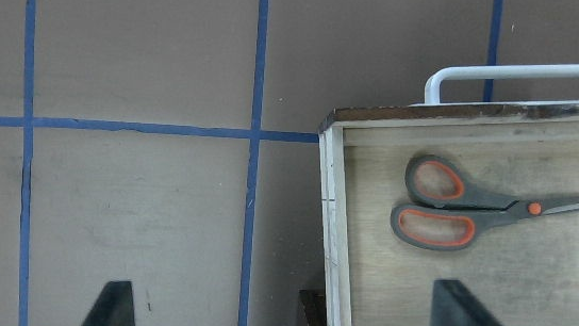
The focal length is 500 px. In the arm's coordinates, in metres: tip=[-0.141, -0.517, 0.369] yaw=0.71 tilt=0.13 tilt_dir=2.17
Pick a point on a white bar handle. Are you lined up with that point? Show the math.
White bar handle: at (553, 69)
Spot straight below the gripper: (261, 174)
Error right in the image ≈ 0.230 m
Error up in the image ≈ 0.093 m
Image right, in the arm's axes = (cos(yaw), sin(yaw)) = (cos(0.71), sin(0.71)) = (0.758, 0.652)
Image up, in the arm's axes = (-sin(yaw), cos(yaw)) = (-0.652, 0.758)
Move = error right * image right + error up * image up = 0.230 * (0.758, 0.652) + 0.093 * (-0.652, 0.758) = (0.114, 0.220) m
New position = tip + move = (-0.141, -0.517) + (0.114, 0.220) = (-0.027, -0.297) m
Length of the move = sqrt(0.114^2 + 0.220^2) = 0.248 m
Lined up (within 0.02 m)? 0.248 >= 0.02, so no
